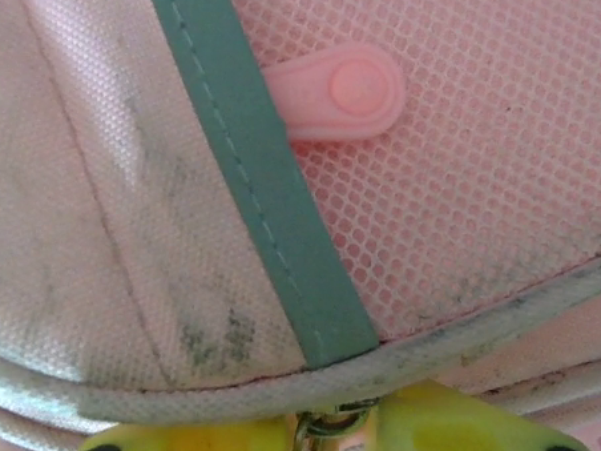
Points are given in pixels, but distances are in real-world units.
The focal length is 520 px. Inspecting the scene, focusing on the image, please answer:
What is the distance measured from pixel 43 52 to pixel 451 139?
6.1 centimetres

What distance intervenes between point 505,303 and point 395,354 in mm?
17

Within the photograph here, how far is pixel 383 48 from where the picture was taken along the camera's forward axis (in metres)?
0.075

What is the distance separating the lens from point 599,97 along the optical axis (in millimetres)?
74

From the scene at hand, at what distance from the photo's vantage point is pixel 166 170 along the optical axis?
74 millimetres

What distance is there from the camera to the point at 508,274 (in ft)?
0.239

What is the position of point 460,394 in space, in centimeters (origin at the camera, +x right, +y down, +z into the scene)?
(2.4, 2.6, 7.9)

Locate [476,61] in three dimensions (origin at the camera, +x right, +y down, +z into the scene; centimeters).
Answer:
(2.6, -2.4, 7.4)

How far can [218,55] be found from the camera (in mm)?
70

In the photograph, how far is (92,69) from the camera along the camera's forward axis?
0.247 ft

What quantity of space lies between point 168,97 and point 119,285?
2.7cm

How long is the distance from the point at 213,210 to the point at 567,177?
0.050 meters

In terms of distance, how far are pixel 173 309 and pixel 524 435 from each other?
49mm

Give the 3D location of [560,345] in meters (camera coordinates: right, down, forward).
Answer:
(0.043, 0.020, 0.085)

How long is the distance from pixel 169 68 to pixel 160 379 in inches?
1.66

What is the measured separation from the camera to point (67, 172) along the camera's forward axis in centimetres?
7.7

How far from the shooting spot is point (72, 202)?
3.00 inches

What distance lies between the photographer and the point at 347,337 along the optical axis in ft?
0.229
